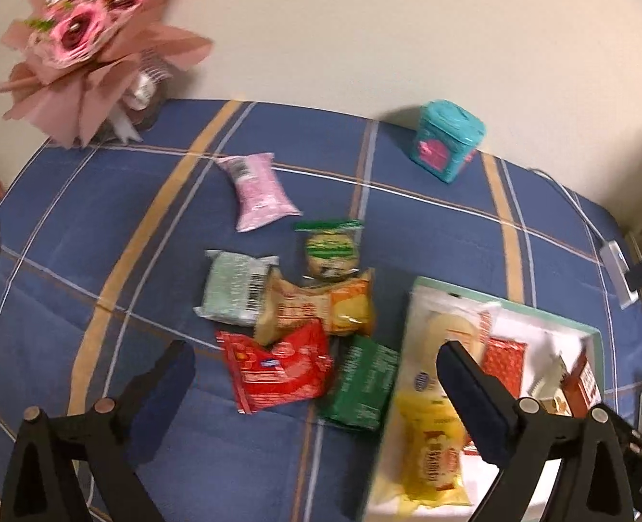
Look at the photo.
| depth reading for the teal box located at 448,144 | 12.9 in |
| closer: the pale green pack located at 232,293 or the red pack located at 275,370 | the red pack |
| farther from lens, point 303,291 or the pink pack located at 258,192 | the pink pack located at 258,192 |
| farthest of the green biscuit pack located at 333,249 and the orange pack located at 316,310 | the green biscuit pack |
